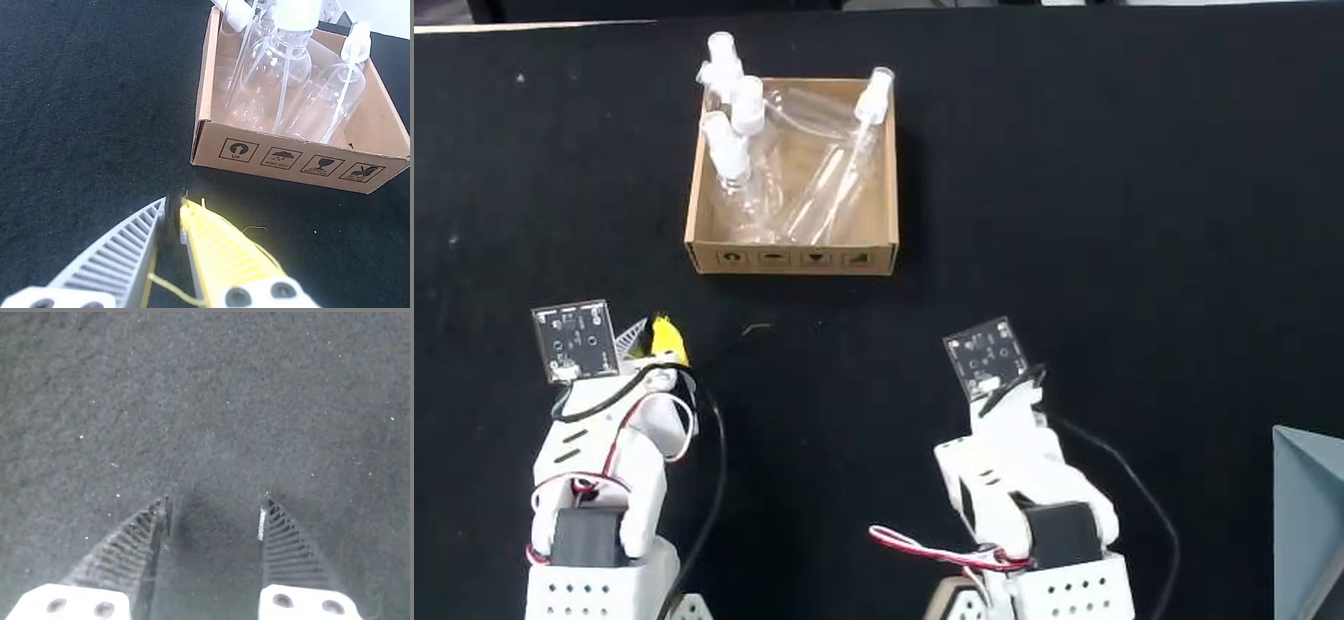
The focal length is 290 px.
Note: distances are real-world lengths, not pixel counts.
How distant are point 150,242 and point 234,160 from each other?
0.13m

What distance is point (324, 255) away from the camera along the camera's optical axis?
205mm

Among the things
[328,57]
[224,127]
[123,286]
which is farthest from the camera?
[328,57]

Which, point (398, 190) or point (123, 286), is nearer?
point (123, 286)

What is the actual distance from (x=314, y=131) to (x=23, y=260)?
23.4 centimetres

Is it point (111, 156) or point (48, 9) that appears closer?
point (111, 156)

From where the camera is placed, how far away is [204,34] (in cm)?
32.8

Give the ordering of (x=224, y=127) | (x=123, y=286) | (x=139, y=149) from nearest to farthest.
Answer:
(x=123, y=286)
(x=224, y=127)
(x=139, y=149)

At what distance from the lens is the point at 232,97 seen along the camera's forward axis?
0.886 ft

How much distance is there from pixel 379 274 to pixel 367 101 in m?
0.14

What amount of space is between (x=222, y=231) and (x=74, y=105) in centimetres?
18.6

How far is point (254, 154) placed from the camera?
0.21 m

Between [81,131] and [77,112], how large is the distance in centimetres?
2.0

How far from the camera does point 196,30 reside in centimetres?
33.0

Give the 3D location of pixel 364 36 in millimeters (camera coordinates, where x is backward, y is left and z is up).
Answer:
(-230, -131, 89)

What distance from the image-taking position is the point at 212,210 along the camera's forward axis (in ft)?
0.69

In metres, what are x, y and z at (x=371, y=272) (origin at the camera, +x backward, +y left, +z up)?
(-0.204, -0.121, -0.085)

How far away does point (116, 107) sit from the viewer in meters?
0.25

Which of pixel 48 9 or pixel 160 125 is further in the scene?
pixel 48 9

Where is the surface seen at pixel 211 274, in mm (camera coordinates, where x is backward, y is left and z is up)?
(-87, -4, -37)

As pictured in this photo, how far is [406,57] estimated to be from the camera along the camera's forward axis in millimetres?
386

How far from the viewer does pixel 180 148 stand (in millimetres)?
235

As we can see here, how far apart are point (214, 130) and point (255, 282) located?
0.12 meters
